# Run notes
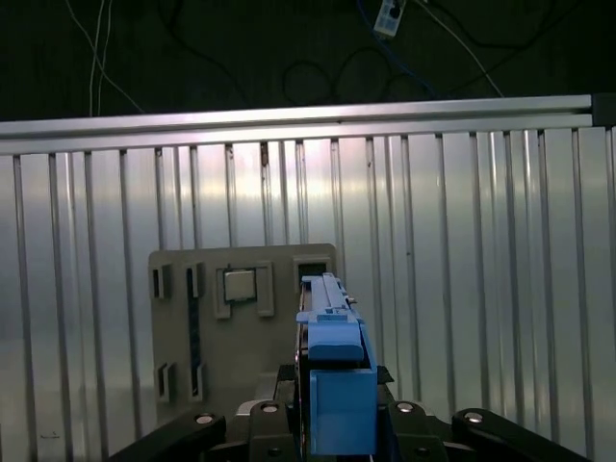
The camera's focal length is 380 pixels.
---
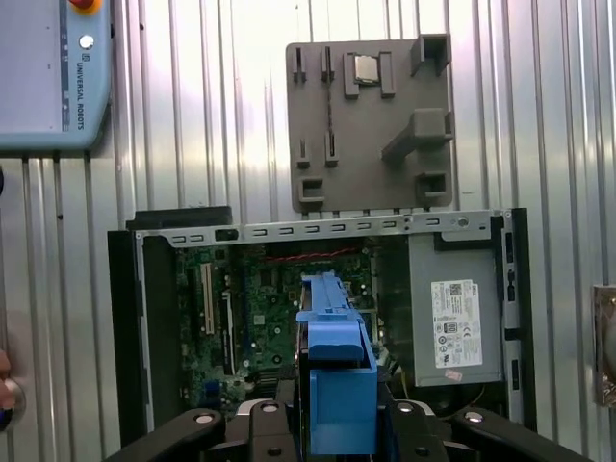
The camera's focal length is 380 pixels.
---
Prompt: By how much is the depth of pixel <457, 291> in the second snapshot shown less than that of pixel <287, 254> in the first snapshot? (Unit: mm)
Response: 83 mm

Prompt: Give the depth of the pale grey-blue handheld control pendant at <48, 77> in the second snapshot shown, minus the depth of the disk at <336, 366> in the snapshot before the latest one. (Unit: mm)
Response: 340 mm

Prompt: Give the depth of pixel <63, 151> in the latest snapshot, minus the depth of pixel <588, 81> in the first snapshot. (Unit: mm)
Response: -798 mm

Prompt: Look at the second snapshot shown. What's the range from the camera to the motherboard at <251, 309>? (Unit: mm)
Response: 479 mm

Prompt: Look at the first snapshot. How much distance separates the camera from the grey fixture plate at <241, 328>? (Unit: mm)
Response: 424 mm

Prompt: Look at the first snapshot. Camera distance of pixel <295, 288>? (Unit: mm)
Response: 413 mm

